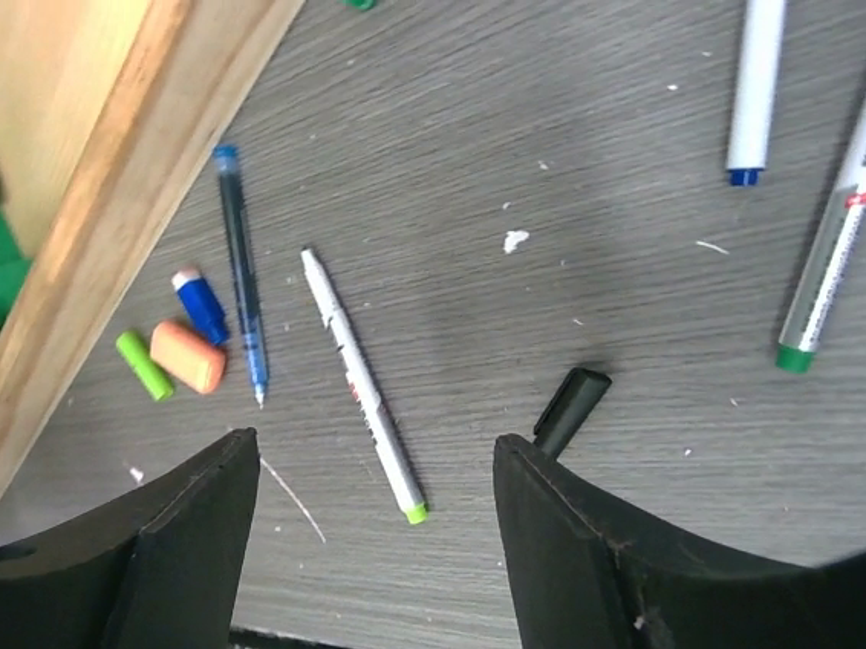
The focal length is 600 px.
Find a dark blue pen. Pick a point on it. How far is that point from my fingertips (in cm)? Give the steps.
Where the fingertips would meet: pixel (374, 446), depth ≈ 14.9 cm
Dark blue pen: pixel (227, 156), depth ≈ 26.9 cm
Ahead = object depth − fingertip depth = 26.9 − 14.9 = 12.0 cm
Right of the fingertips ≈ -6.8 cm
Down from the fingertips ≈ -11.5 cm
Straight-line distance = √(ahead² + right² + down²) = √(12.0² + (-6.8)² + (-11.5)²) = 18.0 cm
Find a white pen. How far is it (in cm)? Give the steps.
Position in the image: (389, 450)
Edge pixels: (306, 248), (419, 522)
Span in the image = √((419 − 306)² + (522 − 248)²) = 296 px
Actual span ≈ 13.0 cm
Distance from the camera = focal length × actual span ÷ span in the image = 600 × 13.0 ÷ 296 = 26.4 cm
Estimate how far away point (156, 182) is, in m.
0.272
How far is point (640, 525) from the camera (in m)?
0.087
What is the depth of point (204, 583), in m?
0.108
